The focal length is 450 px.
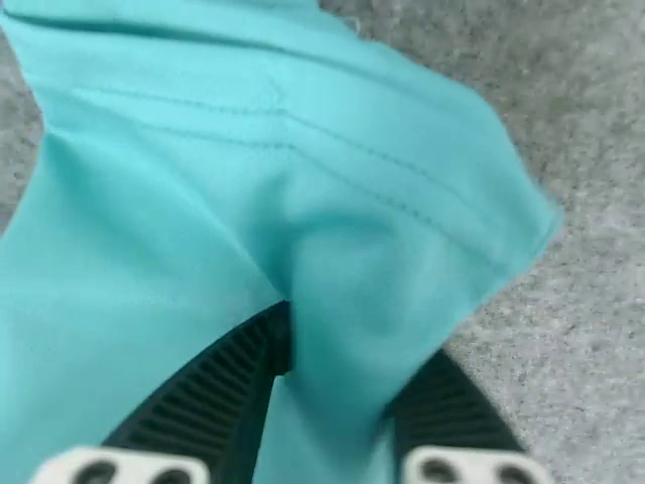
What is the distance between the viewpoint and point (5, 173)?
13.2 centimetres

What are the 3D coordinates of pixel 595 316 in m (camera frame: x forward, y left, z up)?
(0.178, -0.102, -0.029)

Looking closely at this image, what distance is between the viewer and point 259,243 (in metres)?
0.14

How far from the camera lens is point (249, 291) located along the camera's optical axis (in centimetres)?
14.4

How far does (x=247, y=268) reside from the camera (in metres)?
0.14

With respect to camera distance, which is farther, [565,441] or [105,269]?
[565,441]

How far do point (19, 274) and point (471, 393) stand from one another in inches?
5.10

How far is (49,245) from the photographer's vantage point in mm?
133

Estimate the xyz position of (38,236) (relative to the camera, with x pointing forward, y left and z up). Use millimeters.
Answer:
(132, 85, 2)

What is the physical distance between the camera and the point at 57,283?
0.14m

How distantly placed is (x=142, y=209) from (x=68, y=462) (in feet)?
0.25

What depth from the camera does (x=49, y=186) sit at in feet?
0.42

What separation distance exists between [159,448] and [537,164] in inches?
5.56

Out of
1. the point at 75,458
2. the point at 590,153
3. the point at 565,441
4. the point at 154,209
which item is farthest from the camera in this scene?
the point at 565,441

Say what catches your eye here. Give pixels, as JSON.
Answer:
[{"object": "teal shirt", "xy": [253, 193]}]

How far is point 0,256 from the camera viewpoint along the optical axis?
5.19 inches

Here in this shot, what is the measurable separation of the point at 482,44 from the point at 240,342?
115 mm
